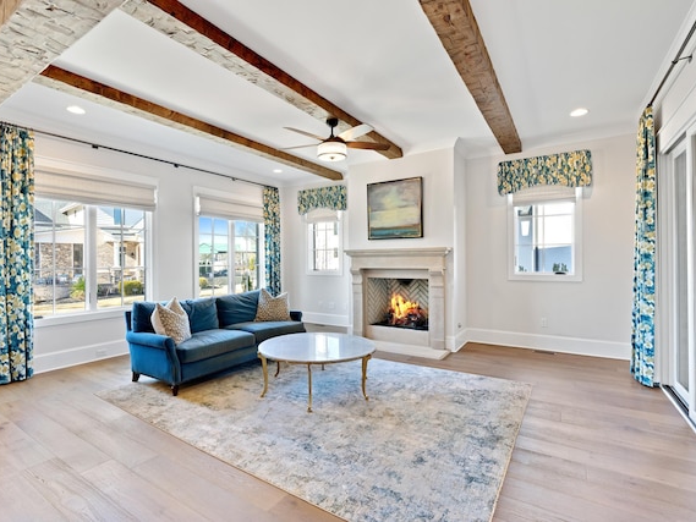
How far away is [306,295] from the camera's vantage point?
7.16 m

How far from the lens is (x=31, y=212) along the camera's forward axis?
391 cm

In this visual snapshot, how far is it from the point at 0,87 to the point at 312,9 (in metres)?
2.09

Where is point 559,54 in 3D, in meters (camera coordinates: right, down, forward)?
(1.64, -1.61, 2.95)

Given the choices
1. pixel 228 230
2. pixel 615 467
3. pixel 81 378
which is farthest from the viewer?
pixel 228 230

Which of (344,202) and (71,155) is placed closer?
(71,155)

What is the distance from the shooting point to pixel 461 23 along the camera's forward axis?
2.25m

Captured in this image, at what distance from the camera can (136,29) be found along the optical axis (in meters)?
2.47

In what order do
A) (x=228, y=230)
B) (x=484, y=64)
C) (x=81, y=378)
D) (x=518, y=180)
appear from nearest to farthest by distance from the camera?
(x=484, y=64)
(x=81, y=378)
(x=518, y=180)
(x=228, y=230)

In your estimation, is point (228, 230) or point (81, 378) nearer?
point (81, 378)

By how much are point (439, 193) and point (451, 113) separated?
1.25m

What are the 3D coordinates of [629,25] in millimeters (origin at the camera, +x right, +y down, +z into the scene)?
(1916, -1611, 2604)

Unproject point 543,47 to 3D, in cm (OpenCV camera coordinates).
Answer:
(146, -161, 284)

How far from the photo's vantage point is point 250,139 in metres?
4.79

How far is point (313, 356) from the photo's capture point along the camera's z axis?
10.6ft

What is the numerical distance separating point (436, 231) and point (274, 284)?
3.34 metres

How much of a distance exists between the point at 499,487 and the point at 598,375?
262 cm

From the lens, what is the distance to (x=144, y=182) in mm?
5017

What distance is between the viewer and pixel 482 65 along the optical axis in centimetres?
276

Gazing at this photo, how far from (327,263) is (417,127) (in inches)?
128

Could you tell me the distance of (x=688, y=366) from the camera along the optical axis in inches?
125

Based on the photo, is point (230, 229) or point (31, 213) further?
point (230, 229)

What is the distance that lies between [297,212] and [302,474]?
548 cm
